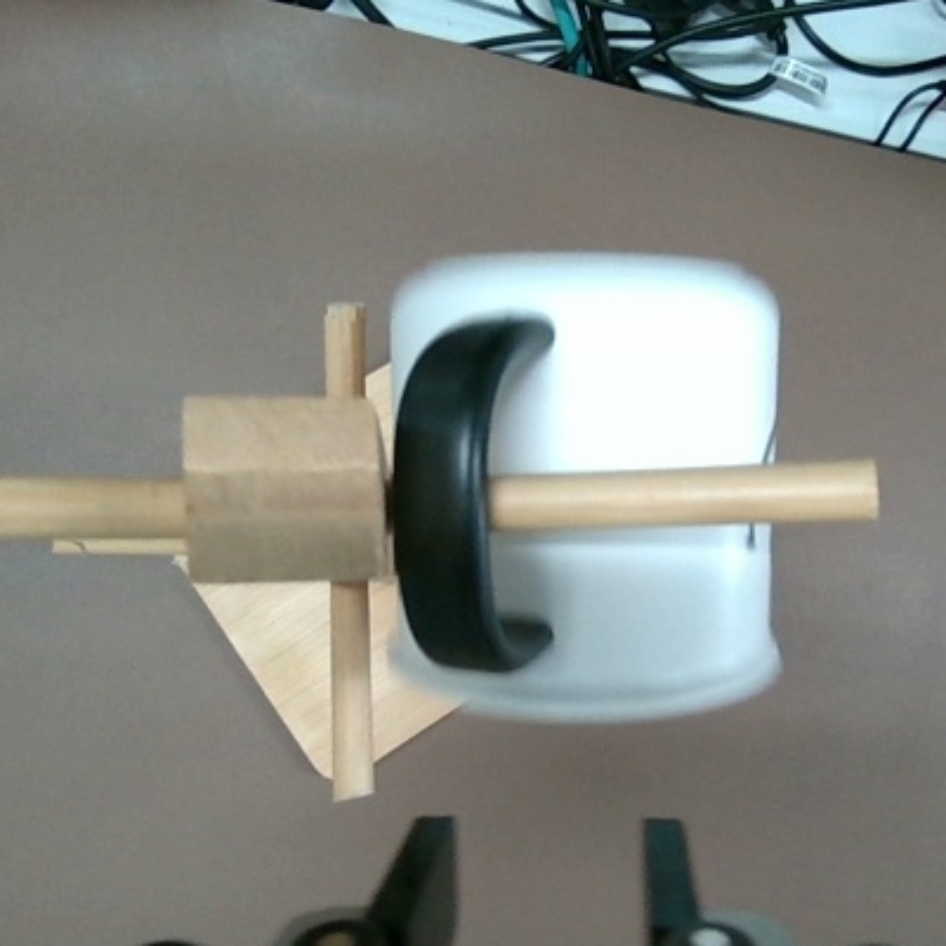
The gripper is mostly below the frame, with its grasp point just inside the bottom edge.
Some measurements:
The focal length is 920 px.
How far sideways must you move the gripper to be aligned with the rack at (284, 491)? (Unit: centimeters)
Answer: left: 3.4 centimeters
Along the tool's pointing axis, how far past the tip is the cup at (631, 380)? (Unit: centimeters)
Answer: around 2.6 centimeters
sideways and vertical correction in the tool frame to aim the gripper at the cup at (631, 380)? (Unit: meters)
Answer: right: 0.016 meters; up: 0.095 meters
